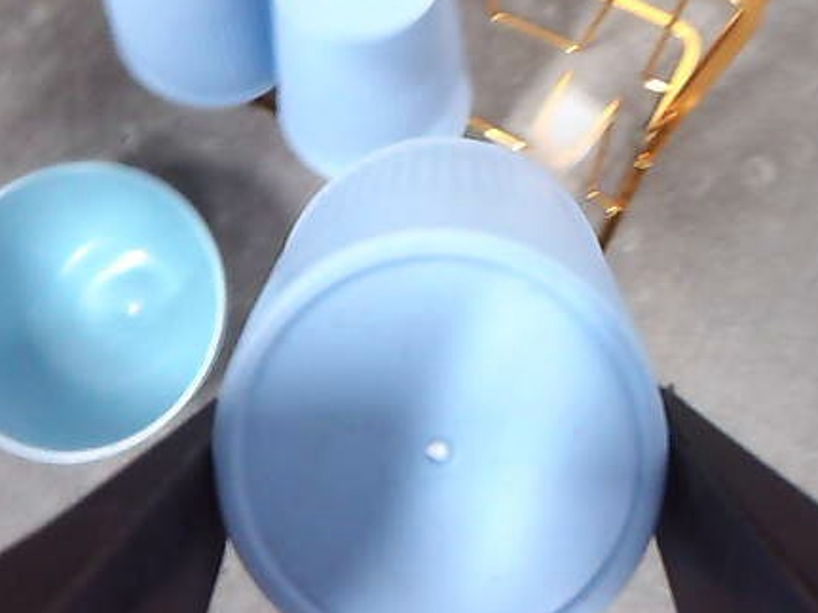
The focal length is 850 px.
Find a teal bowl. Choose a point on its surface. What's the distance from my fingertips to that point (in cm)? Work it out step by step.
Where the fingertips would meet: pixel (443, 424), depth ≈ 12.3 cm
Teal bowl: pixel (82, 297), depth ≈ 39.0 cm
Forward = object depth - fingertip depth = 39.0 - 12.3 = 26.7 cm
Right of the fingertips ≈ -16.1 cm
Down from the fingertips ≈ 0.6 cm
Straight-line distance = √(forward² + right² + down²) = √(26.7² + (-16.1)² + 0.6²) = 31.2 cm
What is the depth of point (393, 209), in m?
0.110
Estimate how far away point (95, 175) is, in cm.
35.4
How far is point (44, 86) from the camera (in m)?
0.421
